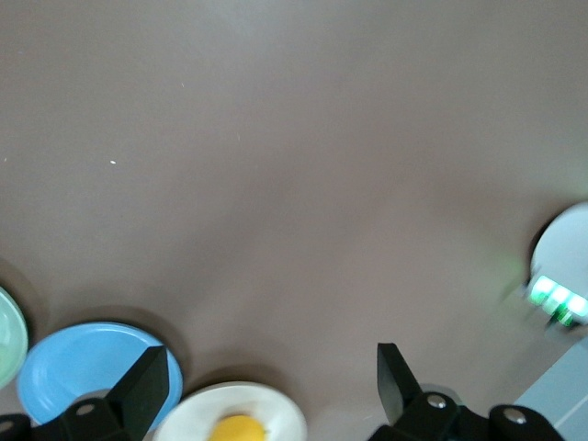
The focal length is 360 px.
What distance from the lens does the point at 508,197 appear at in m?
0.505

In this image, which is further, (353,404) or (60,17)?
(353,404)

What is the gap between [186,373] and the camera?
50.5 cm

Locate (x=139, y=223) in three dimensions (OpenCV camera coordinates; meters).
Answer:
(-0.189, 0.002, 0.426)

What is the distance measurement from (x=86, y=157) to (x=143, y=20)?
0.517ft

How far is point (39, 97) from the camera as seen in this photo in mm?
364

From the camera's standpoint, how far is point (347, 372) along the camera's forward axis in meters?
0.558

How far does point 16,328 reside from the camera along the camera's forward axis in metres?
0.416

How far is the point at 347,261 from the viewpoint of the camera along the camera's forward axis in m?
0.492

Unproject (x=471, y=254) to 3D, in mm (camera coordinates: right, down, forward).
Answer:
(261, 49, 527)

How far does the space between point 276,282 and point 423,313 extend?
239 millimetres

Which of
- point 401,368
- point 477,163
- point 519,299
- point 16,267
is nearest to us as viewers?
point 401,368

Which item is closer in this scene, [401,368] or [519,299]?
[401,368]

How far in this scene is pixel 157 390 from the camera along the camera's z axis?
0.447ft

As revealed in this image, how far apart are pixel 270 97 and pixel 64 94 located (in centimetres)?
21.5

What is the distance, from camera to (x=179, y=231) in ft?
1.435

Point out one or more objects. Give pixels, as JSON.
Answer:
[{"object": "lemon", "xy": [237, 429]}]

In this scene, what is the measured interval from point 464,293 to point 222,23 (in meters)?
0.497
